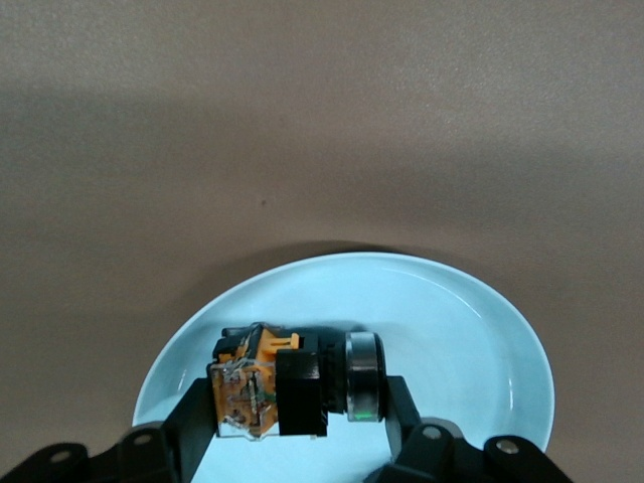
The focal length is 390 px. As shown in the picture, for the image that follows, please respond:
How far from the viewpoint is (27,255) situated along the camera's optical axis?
0.491ft

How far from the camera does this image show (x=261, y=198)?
15.1 cm

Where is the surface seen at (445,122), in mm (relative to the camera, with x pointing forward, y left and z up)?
(148, -46, 47)

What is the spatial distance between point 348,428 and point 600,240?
14.3cm

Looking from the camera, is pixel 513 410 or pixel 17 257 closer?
pixel 17 257

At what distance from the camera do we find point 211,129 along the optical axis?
141 millimetres

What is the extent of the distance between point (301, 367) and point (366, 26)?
0.406 ft

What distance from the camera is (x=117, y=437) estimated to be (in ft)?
0.593

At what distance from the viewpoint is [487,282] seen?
172mm

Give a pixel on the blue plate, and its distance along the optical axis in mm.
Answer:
(452, 323), 173 mm

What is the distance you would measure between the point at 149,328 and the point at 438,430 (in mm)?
121

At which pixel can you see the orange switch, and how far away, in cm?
[247, 388], 14.5 cm

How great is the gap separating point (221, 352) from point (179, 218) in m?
0.055

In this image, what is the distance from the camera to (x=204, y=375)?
169mm

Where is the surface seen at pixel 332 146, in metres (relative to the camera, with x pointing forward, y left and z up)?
(0.147, -0.003, 0.037)

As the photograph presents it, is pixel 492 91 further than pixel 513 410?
No

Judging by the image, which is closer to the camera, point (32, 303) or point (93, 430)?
point (32, 303)

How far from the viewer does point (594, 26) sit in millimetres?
141

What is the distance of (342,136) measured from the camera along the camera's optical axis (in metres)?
0.146
